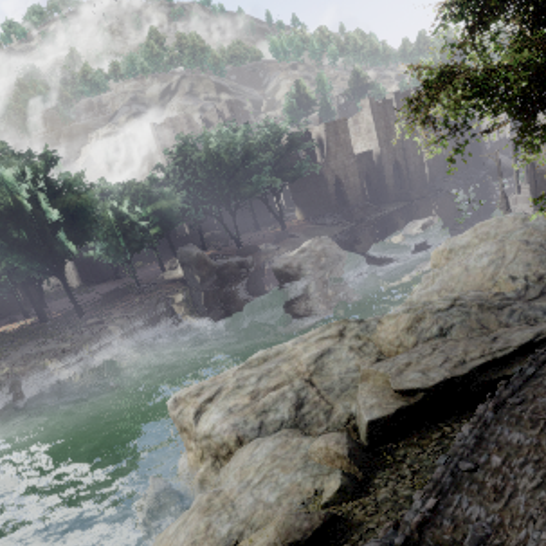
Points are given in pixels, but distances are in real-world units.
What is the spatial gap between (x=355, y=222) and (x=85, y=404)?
1763 inches

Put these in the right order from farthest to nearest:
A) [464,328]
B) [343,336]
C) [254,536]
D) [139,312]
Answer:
[139,312], [343,336], [464,328], [254,536]

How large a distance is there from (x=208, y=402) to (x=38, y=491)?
829 cm

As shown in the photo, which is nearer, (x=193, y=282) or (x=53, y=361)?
(x=53, y=361)

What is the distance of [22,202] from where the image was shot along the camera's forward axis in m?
37.7

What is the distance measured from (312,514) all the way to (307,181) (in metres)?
62.8

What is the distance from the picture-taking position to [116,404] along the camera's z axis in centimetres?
2678

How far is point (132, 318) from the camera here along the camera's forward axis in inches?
1611

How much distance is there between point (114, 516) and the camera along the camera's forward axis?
17010mm

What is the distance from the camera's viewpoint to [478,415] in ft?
32.6

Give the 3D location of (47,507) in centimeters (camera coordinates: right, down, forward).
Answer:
(-747, 782, 1834)

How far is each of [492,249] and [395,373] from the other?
37.0ft

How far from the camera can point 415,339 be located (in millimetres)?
15541

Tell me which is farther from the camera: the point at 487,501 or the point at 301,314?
the point at 301,314

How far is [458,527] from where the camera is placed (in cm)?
751

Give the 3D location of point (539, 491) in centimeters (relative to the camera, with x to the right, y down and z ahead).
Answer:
(382, 313, 780)

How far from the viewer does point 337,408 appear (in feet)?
48.0

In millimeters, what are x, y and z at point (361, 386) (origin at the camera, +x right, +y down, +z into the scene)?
(2145, 2801, 13662)

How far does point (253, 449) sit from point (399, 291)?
24878mm

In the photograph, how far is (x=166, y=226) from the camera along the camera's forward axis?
51880 mm

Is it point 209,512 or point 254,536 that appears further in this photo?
point 209,512

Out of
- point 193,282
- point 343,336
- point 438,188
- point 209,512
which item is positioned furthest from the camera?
point 438,188

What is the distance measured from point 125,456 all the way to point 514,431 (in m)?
15.8
